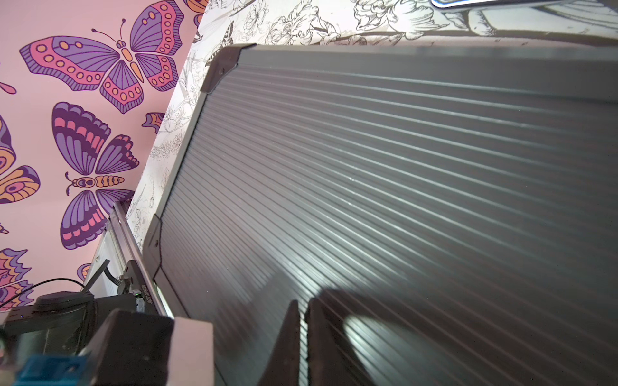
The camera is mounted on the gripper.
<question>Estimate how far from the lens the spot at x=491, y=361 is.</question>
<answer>65 millimetres</answer>
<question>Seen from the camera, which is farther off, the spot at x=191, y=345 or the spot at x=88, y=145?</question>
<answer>the spot at x=88, y=145</answer>
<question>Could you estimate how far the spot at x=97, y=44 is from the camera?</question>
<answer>437 millimetres</answer>
